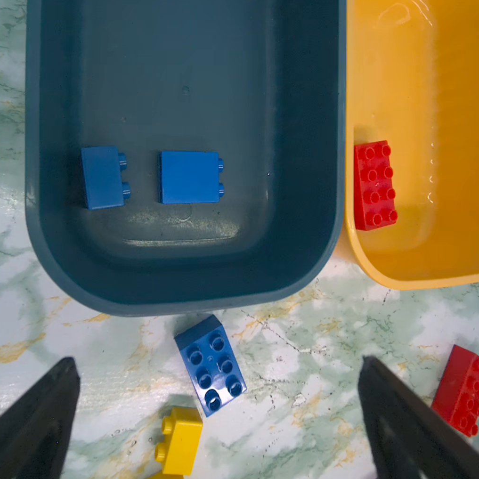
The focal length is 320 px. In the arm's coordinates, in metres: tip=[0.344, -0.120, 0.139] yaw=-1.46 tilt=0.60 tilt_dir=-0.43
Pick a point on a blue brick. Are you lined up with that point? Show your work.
Blue brick: pixel (104, 164)
Spot straight below the gripper: (167, 310)
Gap right in the picture ≈ -0.029 m
Gap up in the picture ≈ 0.070 m
Picture right, in the arm's axes = (cos(yaw), sin(yaw)) = (cos(-1.46), sin(-1.46)) = (0.111, -0.994)
Picture up, in the arm's axes = (-sin(yaw), cos(yaw)) = (0.994, 0.111)
Move = gap right × picture right + gap up × picture up = -0.029 × (0.111, -0.994) + 0.070 × (0.994, 0.111) = (0.066, 0.037) m
Target = tip + move = (0.344, -0.120) + (0.066, 0.037) = (0.410, -0.083) m
Length of the move = √(0.066² + 0.037²) = 0.076 m
Lined up (within 0.02 m)? 0.076 ≥ 0.02, so no
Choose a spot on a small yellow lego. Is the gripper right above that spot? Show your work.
Small yellow lego: pixel (183, 425)
Spot straight below the gripper: (167, 310)
Gap right in the picture ≈ 0.021 m
Gap up in the picture ≈ -0.088 m
Picture right, in the arm's axes = (cos(yaw), sin(yaw)) = (cos(-1.46), sin(-1.46)) = (0.111, -0.994)
Picture up, in the arm's axes = (-sin(yaw), cos(yaw)) = (0.994, 0.111)
Move = gap right × picture right + gap up × picture up = 0.021 × (0.111, -0.994) + (-0.088) × (0.994, 0.111) = (-0.085, -0.031) m
Target = tip + move = (0.344, -0.120) + (-0.085, -0.031) = (0.259, -0.151) m
Length of the move = √((-0.085)² + (-0.031)²) = 0.090 m
Lined up (within 0.02 m)? 0.090 ≥ 0.02, so no
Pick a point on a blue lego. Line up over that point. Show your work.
Blue lego: pixel (205, 348)
Spot straight below the gripper: (167, 310)
Gap right in the picture ≈ 0.035 m
Gap up in the picture ≈ -0.041 m
Picture right, in the arm's axes = (cos(yaw), sin(yaw)) = (cos(-1.46), sin(-1.46)) = (0.111, -0.994)
Picture up, in the arm's axes = (-sin(yaw), cos(yaw)) = (0.994, 0.111)
Move = gap right × picture right + gap up × picture up = 0.035 × (0.111, -0.994) + (-0.041) × (0.994, 0.111) = (-0.037, -0.039) m
Target = tip + move = (0.344, -0.120) + (-0.037, -0.039) = (0.307, -0.159) m
Length of the move = √((-0.037)² + (-0.039)²) = 0.054 m
Lined up to begin with (within 0.02 m)? 0.054 ≥ 0.02, so no
